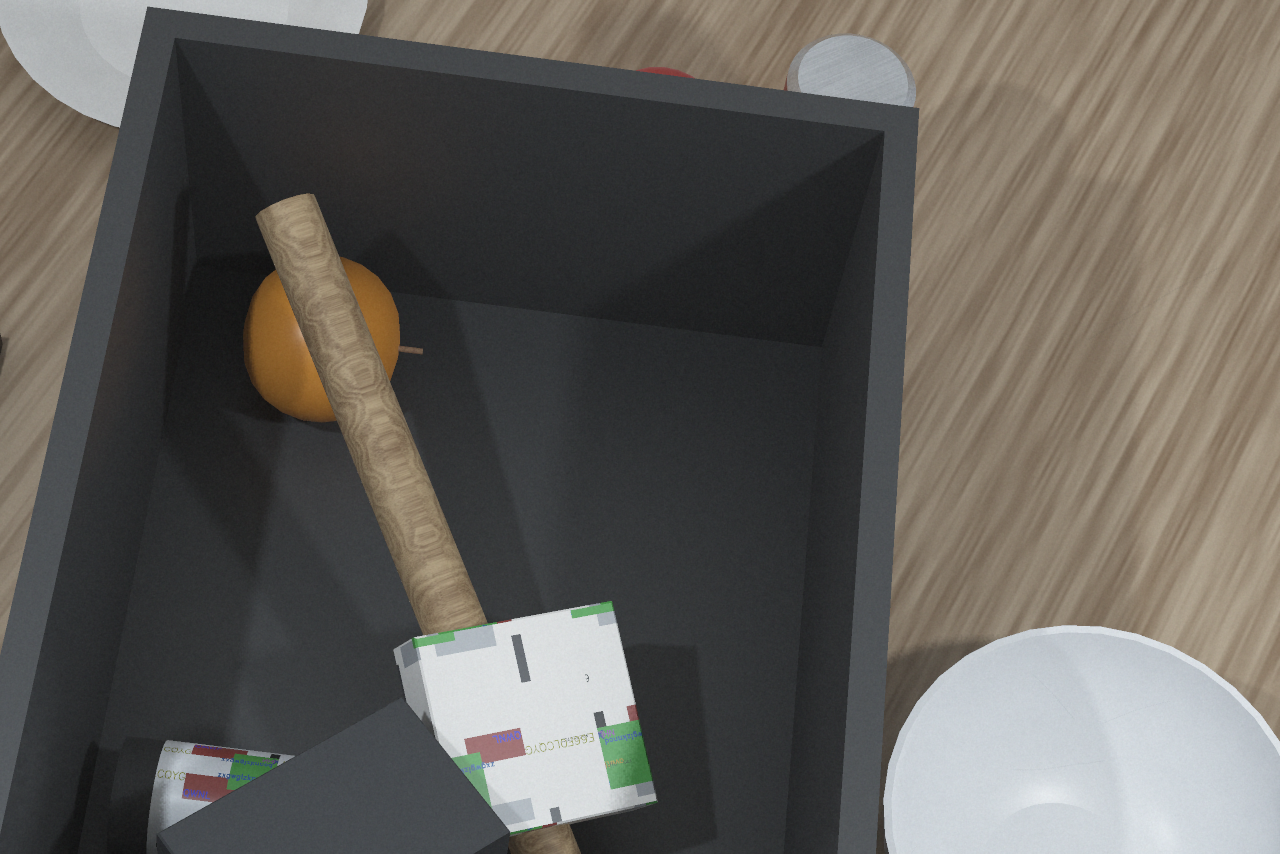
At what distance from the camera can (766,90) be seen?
1.074 metres

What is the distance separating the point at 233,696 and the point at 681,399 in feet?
0.763

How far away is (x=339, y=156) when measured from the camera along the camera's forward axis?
1.121 meters

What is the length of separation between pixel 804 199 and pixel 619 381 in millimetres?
133

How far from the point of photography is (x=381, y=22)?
4.203ft

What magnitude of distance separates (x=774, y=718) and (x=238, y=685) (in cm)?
21.7

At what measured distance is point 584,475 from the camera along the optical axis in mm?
1175

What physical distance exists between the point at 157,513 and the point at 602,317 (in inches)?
8.30

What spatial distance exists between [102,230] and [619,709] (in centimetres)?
26.4

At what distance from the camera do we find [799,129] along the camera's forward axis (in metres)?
1.074

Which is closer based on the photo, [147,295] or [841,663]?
[841,663]

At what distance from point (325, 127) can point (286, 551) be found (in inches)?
6.96

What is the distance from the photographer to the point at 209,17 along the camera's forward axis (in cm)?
106.7

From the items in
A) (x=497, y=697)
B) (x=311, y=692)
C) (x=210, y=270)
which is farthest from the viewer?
(x=210, y=270)

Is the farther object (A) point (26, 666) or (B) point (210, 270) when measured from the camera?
(B) point (210, 270)

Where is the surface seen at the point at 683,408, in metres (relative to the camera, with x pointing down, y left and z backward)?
(-0.008, -0.019, -1.195)

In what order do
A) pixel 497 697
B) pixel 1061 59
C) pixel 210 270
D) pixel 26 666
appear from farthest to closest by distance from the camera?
pixel 1061 59, pixel 210 270, pixel 497 697, pixel 26 666

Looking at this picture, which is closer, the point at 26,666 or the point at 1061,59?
the point at 26,666

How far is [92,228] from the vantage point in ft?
3.987

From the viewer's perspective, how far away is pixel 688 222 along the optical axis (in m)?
1.139

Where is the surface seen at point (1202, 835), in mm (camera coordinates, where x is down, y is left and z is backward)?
(163, -224, -1106)

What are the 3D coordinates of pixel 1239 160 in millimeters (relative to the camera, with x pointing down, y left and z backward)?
(-123, -278, -1287)

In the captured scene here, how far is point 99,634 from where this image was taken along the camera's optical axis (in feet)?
3.487
